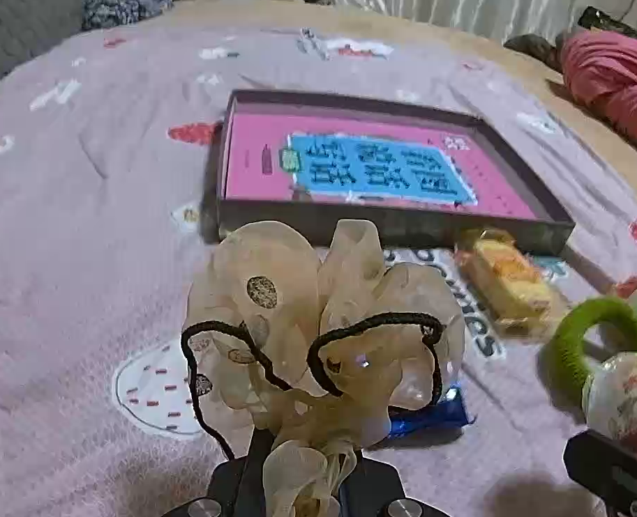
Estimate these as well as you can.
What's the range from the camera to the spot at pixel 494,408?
Looks like 207 millimetres.

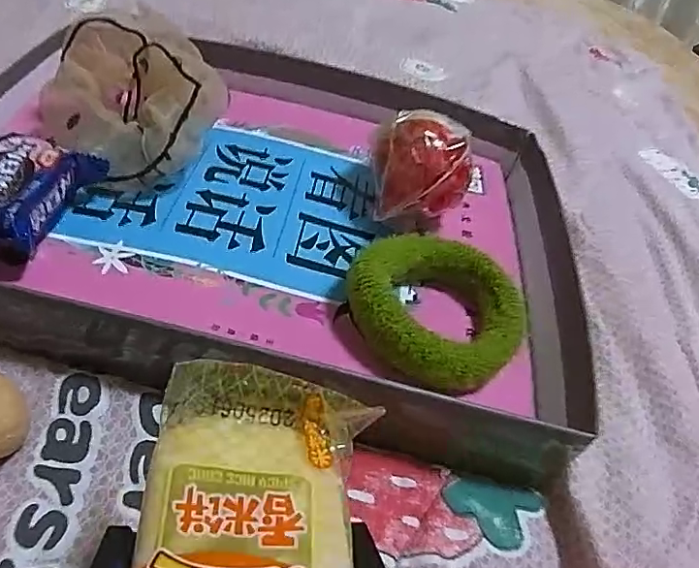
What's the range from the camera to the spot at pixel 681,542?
Looks like 198 millimetres.

